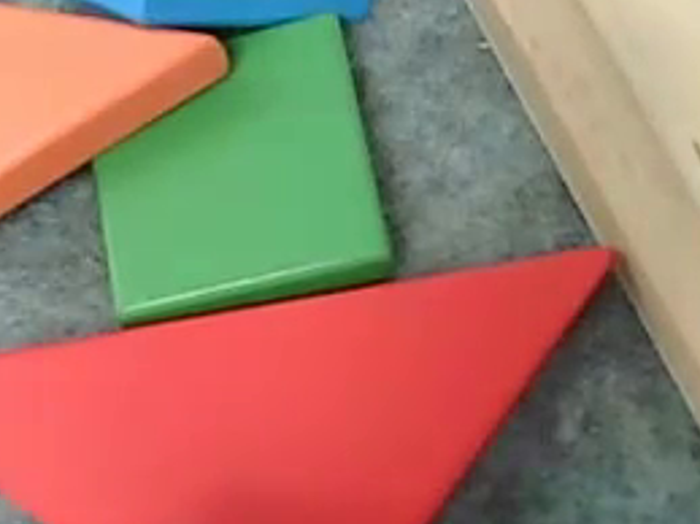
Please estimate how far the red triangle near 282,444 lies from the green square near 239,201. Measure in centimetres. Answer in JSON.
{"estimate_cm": 3.4}
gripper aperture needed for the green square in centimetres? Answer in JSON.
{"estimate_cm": 3.6}
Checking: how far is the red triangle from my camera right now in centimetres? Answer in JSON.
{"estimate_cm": 15.0}
